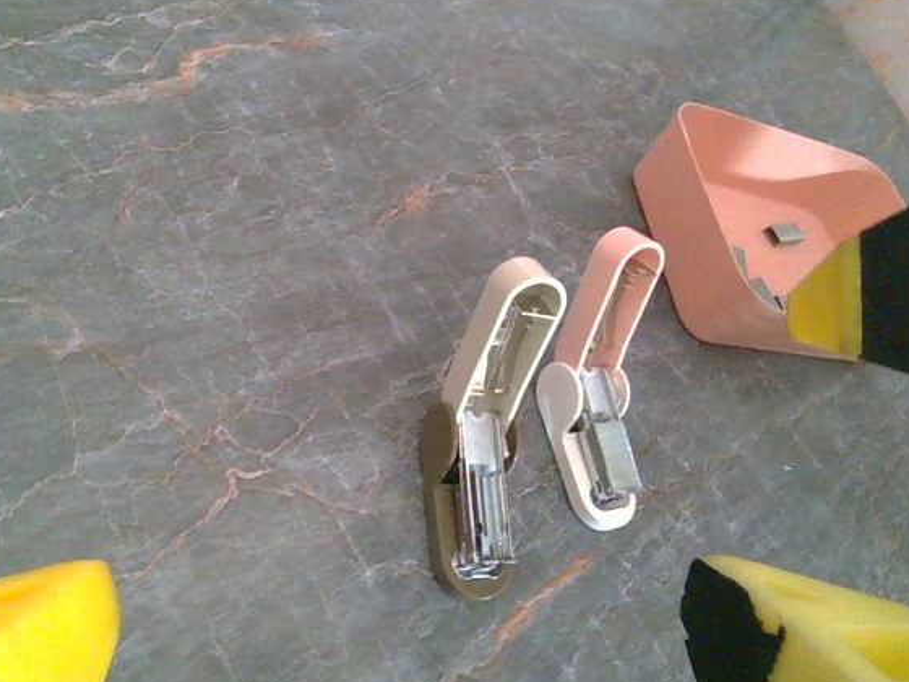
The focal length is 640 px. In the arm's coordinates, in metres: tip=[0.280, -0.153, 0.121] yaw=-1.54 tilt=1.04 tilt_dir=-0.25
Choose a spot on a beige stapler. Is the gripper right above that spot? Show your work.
Beige stapler: at (489, 435)
Spot straight below the gripper: (241, 654)
Error right in the picture: about 0.074 m
Error up in the picture: about 0.070 m
Picture right, in the arm's axes = (cos(yaw), sin(yaw)) = (cos(-1.54), sin(-1.54)) = (0.031, -1.000)
Picture up, in the arm's axes = (-sin(yaw), cos(yaw)) = (1.000, 0.031)
Move = error right * picture right + error up * picture up = 0.074 * (0.031, -1.000) + 0.070 * (1.000, 0.031) = (0.072, -0.072) m
Target = tip + move = (0.280, -0.153) + (0.072, -0.072) = (0.352, -0.225) m
Length of the move = sqrt(0.072^2 + (-0.072)^2) = 0.102 m
Lined up (within 0.02 m)? 0.102 >= 0.02, so no
